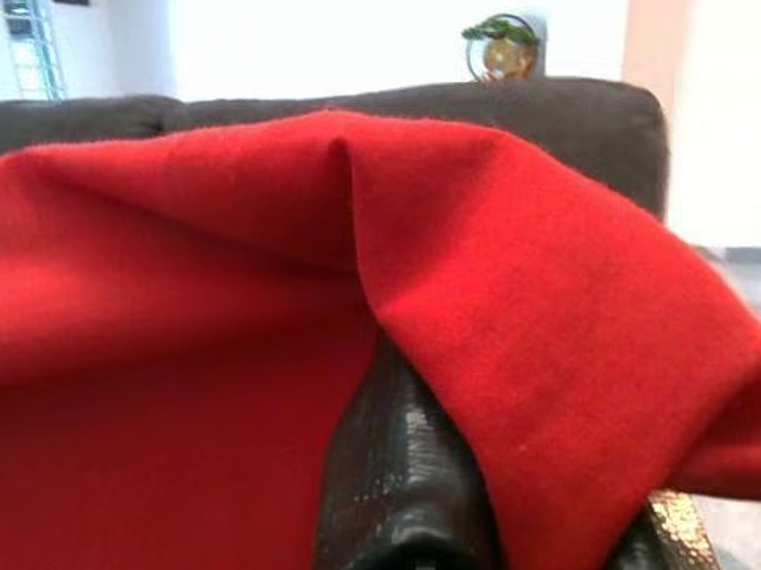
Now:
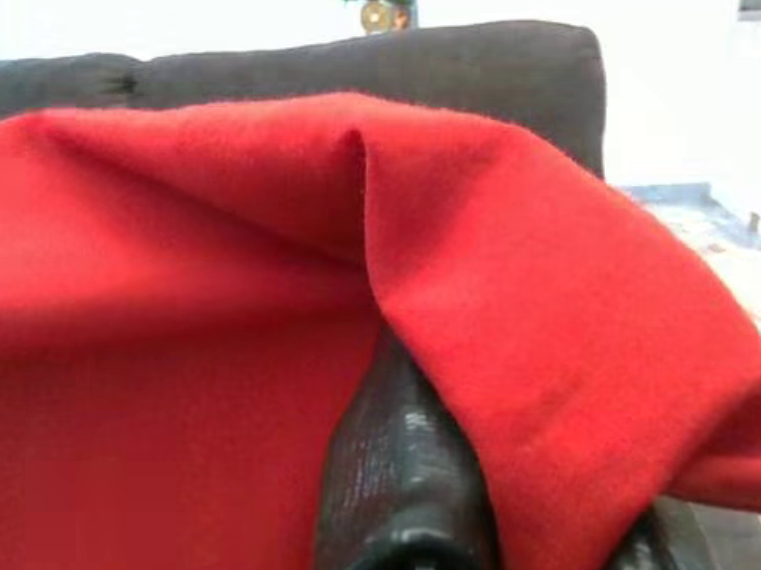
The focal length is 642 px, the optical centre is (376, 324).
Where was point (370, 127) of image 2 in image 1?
moved
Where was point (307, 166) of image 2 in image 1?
moved
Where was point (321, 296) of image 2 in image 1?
moved
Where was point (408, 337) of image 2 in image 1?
moved
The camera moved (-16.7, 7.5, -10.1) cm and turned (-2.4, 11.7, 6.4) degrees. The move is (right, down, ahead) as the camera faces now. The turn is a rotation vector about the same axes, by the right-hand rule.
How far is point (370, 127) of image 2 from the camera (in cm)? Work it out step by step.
In image 1: it moved, so can't triangulate
Estimated depth ~ 6.5 cm
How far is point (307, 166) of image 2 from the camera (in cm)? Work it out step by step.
In image 1: it moved, so can't triangulate
Estimated depth ~ 7.0 cm
